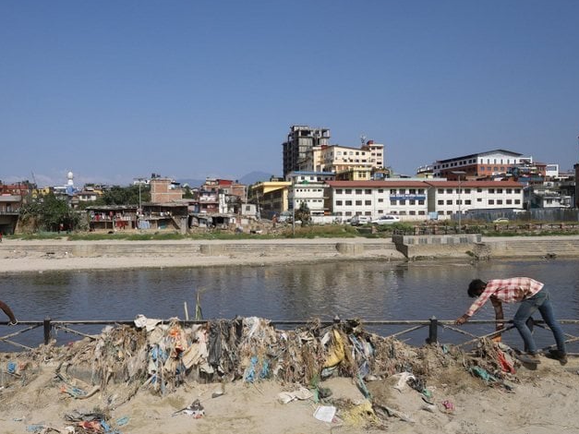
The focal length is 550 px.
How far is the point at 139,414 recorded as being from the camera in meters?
6.86

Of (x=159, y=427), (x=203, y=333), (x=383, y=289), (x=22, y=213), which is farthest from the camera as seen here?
(x=22, y=213)

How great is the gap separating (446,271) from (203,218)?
122ft

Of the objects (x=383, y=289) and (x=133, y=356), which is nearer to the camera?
(x=133, y=356)

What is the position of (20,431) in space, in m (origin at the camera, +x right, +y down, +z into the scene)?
(-3.27, 2.62, 6.31)

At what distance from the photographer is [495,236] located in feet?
189

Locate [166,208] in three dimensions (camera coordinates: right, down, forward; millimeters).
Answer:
(-15783, -1036, 68679)

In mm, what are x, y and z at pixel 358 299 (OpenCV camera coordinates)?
(3640, 4522, 30252)

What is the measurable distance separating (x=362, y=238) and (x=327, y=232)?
5.09 meters

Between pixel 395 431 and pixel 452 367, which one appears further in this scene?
pixel 452 367

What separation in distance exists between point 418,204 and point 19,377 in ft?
257

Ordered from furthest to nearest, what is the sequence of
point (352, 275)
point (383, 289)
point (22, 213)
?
point (22, 213), point (352, 275), point (383, 289)

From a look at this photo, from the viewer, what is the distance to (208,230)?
215 feet

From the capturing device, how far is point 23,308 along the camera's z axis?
2580 cm

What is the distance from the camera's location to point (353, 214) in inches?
3167

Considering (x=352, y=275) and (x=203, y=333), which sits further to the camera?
(x=352, y=275)

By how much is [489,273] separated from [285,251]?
16905mm

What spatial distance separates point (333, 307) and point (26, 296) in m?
17.2

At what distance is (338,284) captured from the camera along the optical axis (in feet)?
116

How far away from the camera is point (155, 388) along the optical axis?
733 centimetres

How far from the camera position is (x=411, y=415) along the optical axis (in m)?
7.01

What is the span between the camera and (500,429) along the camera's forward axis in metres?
6.81

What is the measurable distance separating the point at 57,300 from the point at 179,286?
26.0 ft
